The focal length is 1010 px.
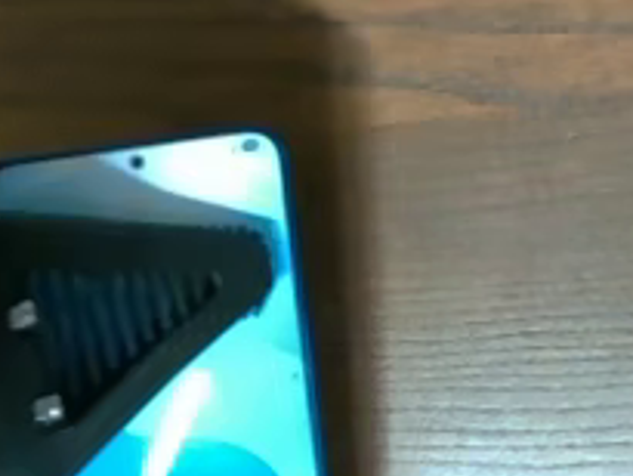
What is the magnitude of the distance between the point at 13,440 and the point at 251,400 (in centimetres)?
6.6

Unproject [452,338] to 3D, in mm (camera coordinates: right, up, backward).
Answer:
(39, -28, -286)

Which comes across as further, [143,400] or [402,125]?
[402,125]

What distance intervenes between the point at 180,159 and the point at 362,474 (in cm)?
11.1

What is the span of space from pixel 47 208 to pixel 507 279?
12.4cm

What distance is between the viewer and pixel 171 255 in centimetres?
23.7

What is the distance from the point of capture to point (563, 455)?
0.275 meters

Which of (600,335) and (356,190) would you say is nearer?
(600,335)

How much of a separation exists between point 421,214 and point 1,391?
0.127 m

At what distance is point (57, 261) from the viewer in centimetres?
22.4

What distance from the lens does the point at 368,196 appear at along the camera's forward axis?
0.962 feet

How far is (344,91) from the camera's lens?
0.967 ft

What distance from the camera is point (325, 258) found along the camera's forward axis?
299 mm

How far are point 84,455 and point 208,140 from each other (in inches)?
3.21

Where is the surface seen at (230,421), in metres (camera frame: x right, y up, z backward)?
(-0.022, -0.047, -0.261)

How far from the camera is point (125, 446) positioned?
0.846 ft

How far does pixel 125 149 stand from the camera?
0.249 meters

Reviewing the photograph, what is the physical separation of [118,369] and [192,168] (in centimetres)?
5.4

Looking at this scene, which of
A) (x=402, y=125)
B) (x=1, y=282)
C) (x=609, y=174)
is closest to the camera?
(x=1, y=282)

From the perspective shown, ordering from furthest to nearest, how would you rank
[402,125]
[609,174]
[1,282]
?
[402,125], [609,174], [1,282]

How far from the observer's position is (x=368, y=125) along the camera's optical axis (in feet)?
0.959

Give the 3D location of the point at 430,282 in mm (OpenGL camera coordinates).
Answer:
(33, -13, -287)
